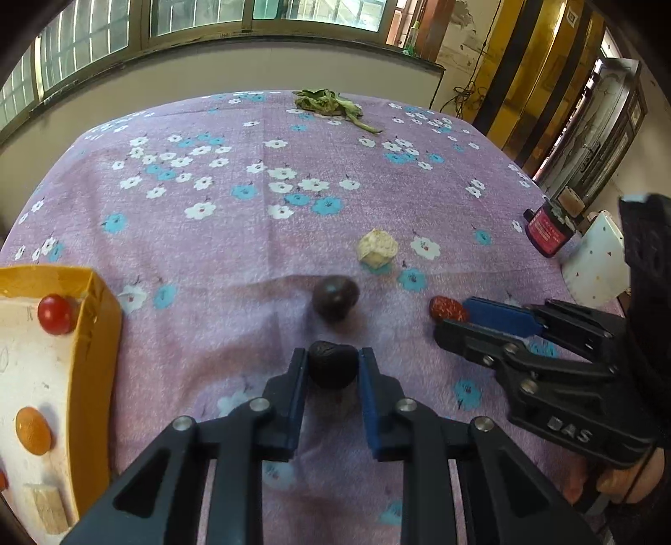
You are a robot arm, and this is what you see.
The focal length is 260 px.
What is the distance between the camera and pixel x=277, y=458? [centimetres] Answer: Close to 6.6 cm.
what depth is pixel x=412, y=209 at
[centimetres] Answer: It's roughly 22.6 cm from the lens.
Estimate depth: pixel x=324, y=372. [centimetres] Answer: Somewhere near 11.4 cm.
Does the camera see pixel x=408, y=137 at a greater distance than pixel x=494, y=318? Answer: Yep.
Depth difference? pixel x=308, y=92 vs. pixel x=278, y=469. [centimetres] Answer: The gap is 24.5 cm.
